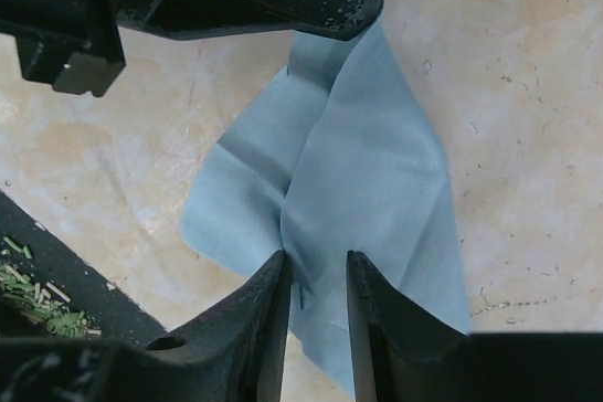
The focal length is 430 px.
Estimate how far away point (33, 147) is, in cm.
14.3
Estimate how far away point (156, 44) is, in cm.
14.0
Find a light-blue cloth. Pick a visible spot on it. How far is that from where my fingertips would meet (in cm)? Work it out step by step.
Where the fingertips would meet: at (320, 259), depth ≈ 14.9 cm
Light-blue cloth: at (329, 168), depth ≈ 14.9 cm
Ahead = object depth − fingertip depth = 14.9 − 14.9 = 0.0 cm
Right of the fingertips ≈ 0.3 cm
Down from the fingertips ≈ -3.1 cm
Total distance = √(ahead² + right² + down²) = √(0.0² + 0.3² + (-3.1)²) = 3.1 cm
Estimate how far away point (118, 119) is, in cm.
14.4
